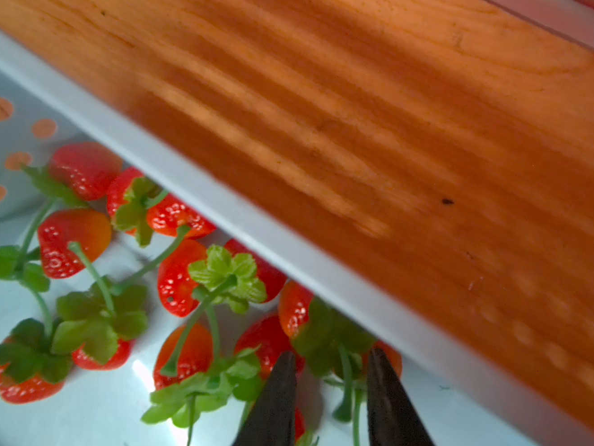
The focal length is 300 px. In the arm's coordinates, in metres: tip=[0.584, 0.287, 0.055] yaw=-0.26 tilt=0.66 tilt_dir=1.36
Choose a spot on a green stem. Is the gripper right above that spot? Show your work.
Green stem: pixel (346, 380)
Spot straight below the gripper: (336, 358)
Error right in the picture ≈ 0.004 m
Error up in the picture ≈ -0.007 m
Picture right, in the arm's axes = (cos(yaw), sin(yaw)) = (cos(-0.26), sin(-0.26)) = (0.966, -0.257)
Picture up, in the arm's axes = (-sin(yaw), cos(yaw)) = (0.257, 0.966)
Move = error right × picture right + error up × picture up = 0.004 × (0.966, -0.257) + (-0.007) × (0.257, 0.966) = (0.002, -0.008) m
Goal = tip + move = (0.584, 0.287) + (0.002, -0.008) = (0.586, 0.279) m
Length of the move = √(0.002² + (-0.008)²) = 0.008 m
Lined up (within 0.02 m)? 0.008 < 0.02, so yes
